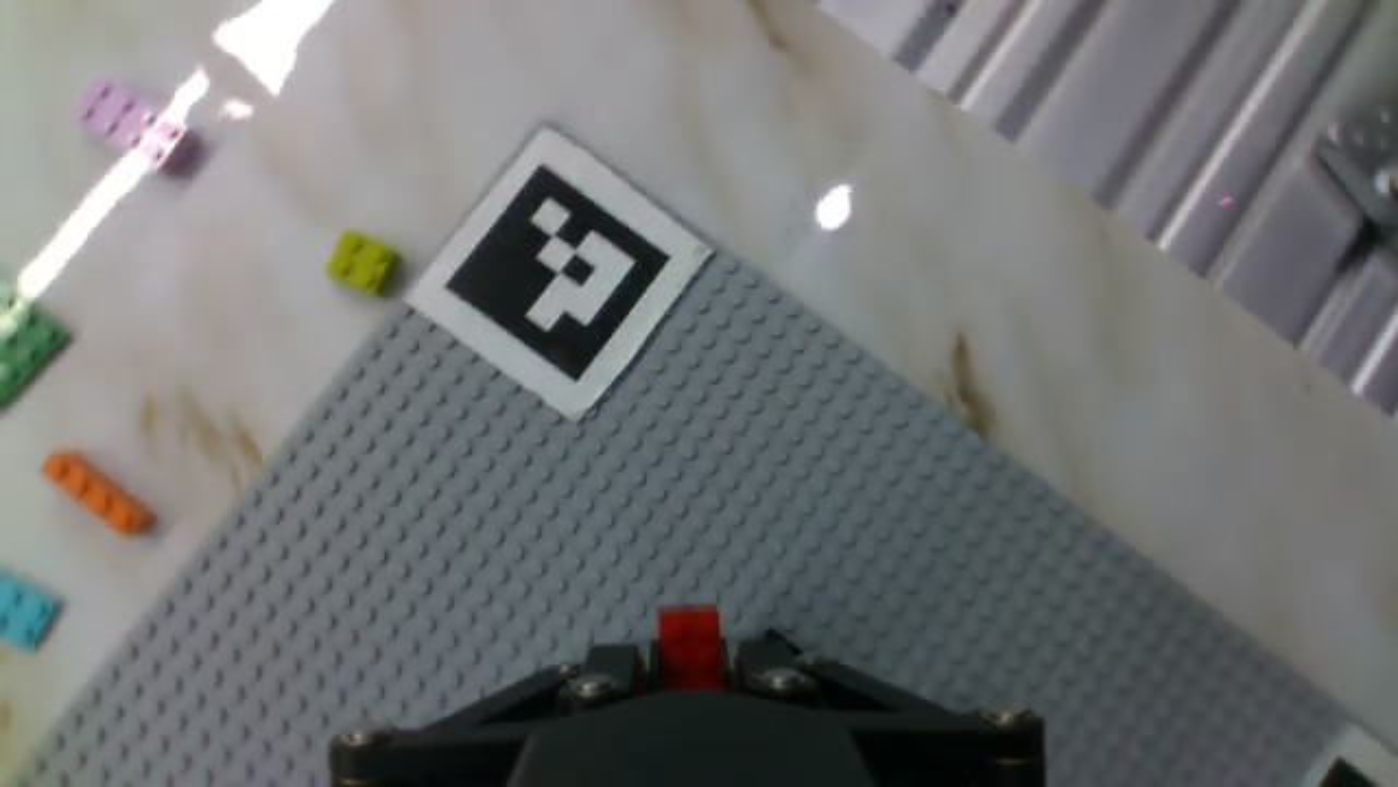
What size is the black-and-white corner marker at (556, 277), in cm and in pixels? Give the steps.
Physical size ≈ 7.0 cm
Edges: (494, 363), (626, 183)
Apparent size = √((626 - 494)² + (363 - 183)²) = 223 px
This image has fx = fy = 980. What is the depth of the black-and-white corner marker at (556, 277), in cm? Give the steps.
Depth = focal length × physical size / apparent size = 980 × 7.0 / 223 = 30.8 cm
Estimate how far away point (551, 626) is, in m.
0.298
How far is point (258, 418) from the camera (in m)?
0.298
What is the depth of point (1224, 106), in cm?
33.6
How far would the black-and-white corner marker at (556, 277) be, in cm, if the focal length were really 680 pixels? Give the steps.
Depth = focal length × physical size / apparent size = 680 × 7.0 / 223 = 21.3 cm
